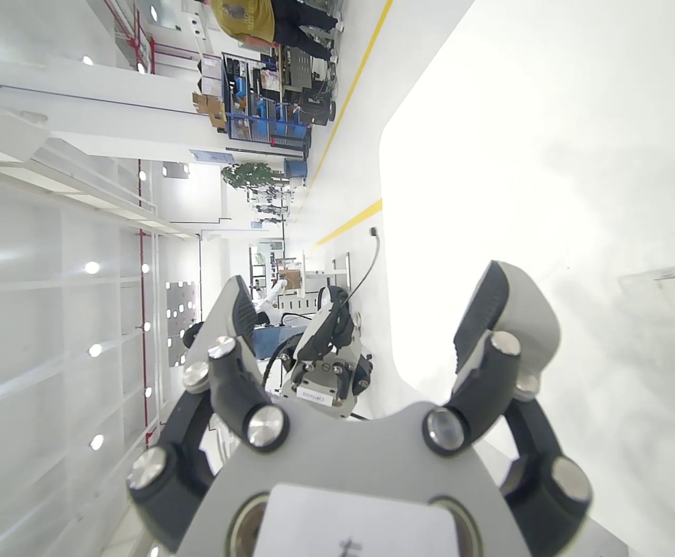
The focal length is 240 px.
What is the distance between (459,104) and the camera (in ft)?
1.126

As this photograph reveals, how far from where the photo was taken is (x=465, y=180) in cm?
33.6

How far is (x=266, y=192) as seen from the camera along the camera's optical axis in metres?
5.899

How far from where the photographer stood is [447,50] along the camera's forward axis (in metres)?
0.362

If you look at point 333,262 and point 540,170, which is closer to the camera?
point 540,170

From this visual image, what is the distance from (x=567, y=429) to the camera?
22.8cm

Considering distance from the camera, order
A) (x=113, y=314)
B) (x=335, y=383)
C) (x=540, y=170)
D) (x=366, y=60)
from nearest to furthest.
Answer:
(x=335, y=383)
(x=540, y=170)
(x=366, y=60)
(x=113, y=314)

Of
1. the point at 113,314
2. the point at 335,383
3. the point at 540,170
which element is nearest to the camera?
the point at 335,383

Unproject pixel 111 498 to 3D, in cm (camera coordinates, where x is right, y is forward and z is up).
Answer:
(-430.6, 404.7, -416.6)

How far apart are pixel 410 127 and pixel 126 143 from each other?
18.211 ft

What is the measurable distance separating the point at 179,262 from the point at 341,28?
6388mm

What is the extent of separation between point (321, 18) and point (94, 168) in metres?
4.929

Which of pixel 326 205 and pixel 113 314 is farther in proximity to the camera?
pixel 113 314

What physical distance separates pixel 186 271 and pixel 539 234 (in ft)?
25.428

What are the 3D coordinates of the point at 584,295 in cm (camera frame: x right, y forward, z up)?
(20.5, 21.2, -3.2)

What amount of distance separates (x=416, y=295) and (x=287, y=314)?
2798 millimetres

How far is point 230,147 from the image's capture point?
4.418 metres

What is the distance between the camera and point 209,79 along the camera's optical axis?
13.548ft

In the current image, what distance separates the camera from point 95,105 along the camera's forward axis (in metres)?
3.666

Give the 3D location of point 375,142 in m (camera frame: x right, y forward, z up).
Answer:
(0.163, 2.180, 1.101)

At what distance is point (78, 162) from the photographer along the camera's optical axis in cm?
406.9

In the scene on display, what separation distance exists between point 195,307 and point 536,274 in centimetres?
761.8

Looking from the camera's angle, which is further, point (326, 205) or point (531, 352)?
point (326, 205)
